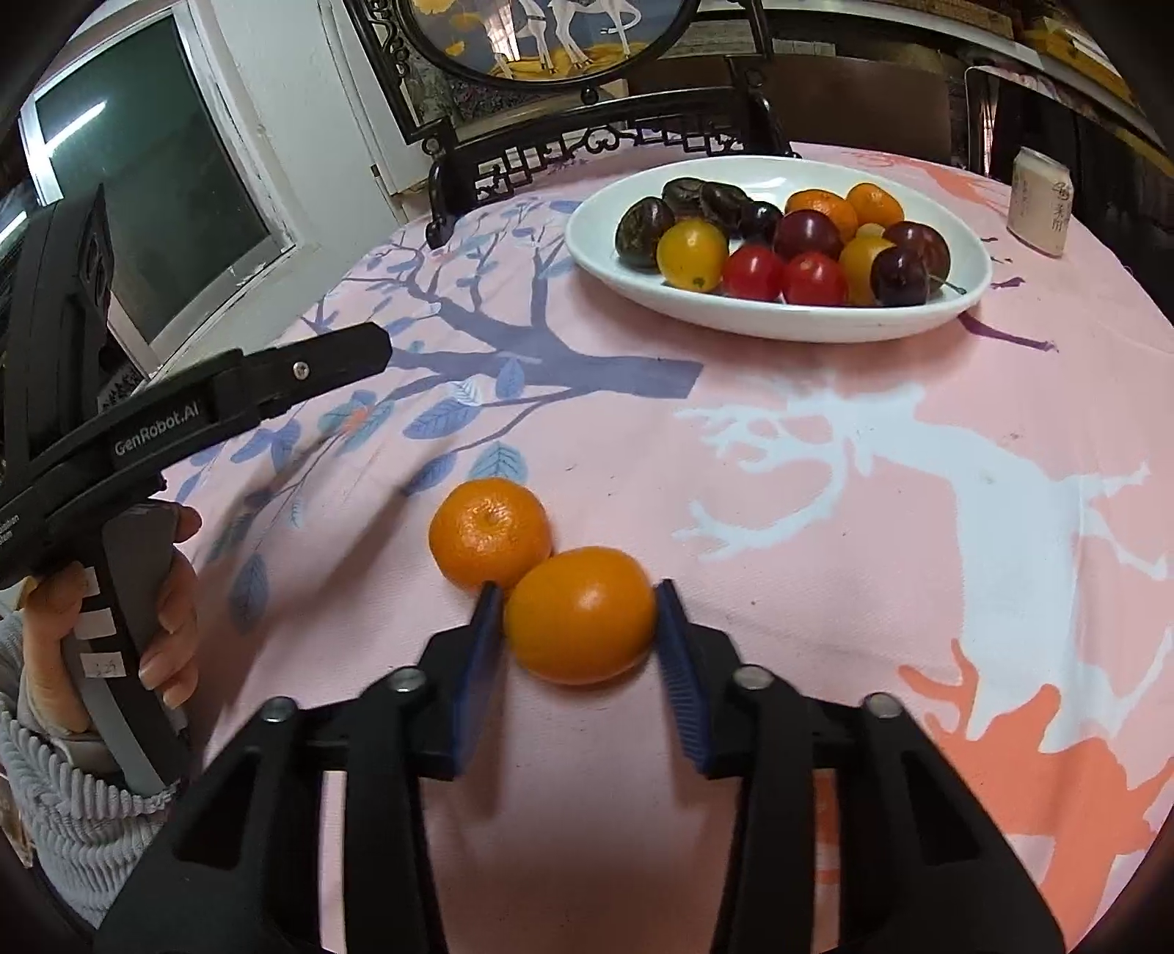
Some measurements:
Any idea how wide the orange located at (x=580, y=617) is? Reply in plain English. -> About 3.9 cm.
Which is at a greater distance from the camera, the orange located at (x=580, y=617) or the white oval plate located at (x=768, y=177)? Reply in plain English. -> The white oval plate, by depth.
dist the orange located at (x=580, y=617) to the white oval plate located at (x=768, y=177)? Reply in plain English. -> Looks like 35.3 cm.
